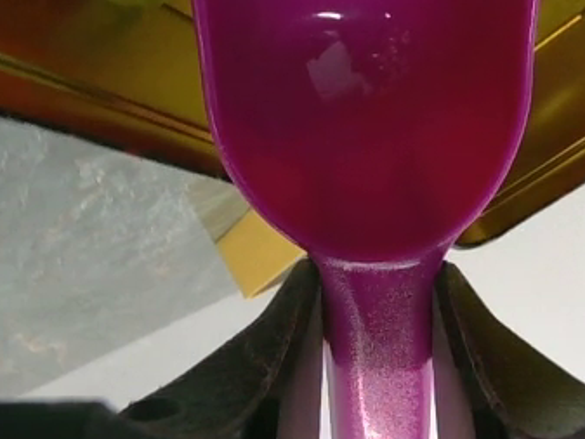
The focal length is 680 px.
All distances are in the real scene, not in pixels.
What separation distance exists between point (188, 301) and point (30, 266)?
0.381 m

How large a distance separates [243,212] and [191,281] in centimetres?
16.1

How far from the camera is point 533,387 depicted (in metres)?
0.076

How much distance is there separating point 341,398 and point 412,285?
0.097 ft

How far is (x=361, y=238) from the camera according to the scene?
4.55 inches

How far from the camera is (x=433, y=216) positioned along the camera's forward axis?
0.114 metres

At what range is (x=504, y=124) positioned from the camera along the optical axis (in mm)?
113

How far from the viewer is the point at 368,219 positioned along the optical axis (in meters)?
0.115

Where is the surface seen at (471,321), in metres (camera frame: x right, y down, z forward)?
(0.027, 0.015, 0.101)

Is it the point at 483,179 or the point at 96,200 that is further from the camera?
the point at 96,200

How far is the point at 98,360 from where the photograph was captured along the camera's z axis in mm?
778

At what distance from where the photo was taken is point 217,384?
83mm

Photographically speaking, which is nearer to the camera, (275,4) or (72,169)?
(275,4)

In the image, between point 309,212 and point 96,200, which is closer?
point 309,212

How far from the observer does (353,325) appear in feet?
0.423

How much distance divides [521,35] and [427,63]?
17mm

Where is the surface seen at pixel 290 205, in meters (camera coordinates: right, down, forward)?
(0.000, -0.002, 0.116)

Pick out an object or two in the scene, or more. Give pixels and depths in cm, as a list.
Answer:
- purple scoop (367, 18): 10.9 cm
